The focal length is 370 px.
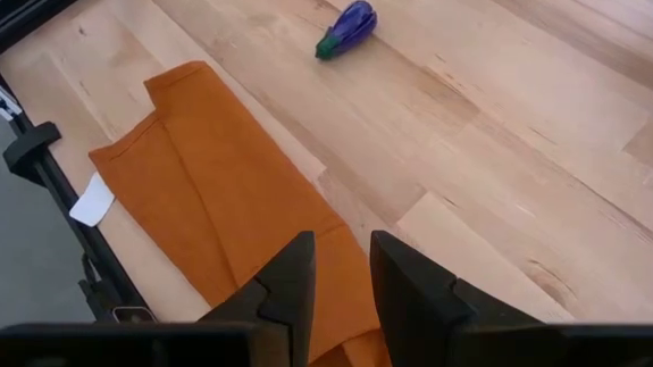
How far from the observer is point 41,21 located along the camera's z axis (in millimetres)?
461

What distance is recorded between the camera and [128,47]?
42.9 centimetres

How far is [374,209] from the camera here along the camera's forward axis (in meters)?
0.319

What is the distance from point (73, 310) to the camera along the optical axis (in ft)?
1.050

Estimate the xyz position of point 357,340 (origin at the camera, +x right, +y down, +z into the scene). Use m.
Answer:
(0.021, 0.107, 0.251)

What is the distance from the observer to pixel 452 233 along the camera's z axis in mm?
304

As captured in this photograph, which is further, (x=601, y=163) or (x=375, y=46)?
(x=375, y=46)

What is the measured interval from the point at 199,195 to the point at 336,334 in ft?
0.582

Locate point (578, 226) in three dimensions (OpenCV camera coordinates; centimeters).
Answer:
(19.9, 3.4, 29.5)

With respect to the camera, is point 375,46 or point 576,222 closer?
point 576,222

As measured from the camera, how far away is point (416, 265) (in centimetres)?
8.2

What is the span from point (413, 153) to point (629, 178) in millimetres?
172

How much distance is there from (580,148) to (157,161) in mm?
389

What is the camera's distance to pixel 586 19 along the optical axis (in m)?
0.366

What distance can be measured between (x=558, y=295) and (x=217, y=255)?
27.2 cm

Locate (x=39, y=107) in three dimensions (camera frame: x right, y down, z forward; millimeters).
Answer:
(-335, -89, 411)

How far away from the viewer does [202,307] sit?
1.004 feet

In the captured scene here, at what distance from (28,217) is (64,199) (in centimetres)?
5.0

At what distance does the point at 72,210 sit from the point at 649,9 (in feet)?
1.960

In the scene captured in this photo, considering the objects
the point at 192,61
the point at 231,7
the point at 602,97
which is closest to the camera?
the point at 602,97

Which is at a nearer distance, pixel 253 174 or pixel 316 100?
pixel 253 174

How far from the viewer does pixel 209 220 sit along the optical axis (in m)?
0.330

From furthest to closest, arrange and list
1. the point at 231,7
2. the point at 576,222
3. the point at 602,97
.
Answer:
the point at 231,7 → the point at 602,97 → the point at 576,222
